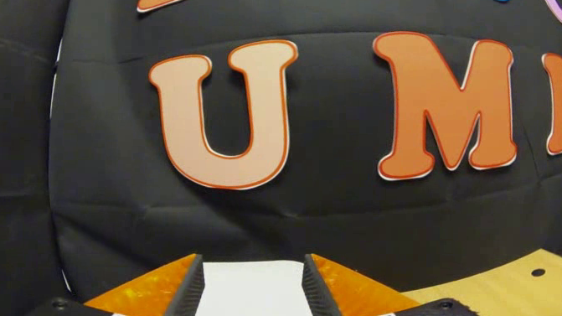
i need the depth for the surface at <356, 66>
50.1 centimetres
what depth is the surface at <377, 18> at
49.0 centimetres
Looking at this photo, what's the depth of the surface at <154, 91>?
56.1 centimetres
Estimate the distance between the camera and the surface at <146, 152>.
56.9 centimetres
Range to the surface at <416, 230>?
54.6 centimetres
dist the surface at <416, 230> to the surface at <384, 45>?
46.4 centimetres
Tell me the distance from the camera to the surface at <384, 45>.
48.2 centimetres
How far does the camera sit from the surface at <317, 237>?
55.8 centimetres
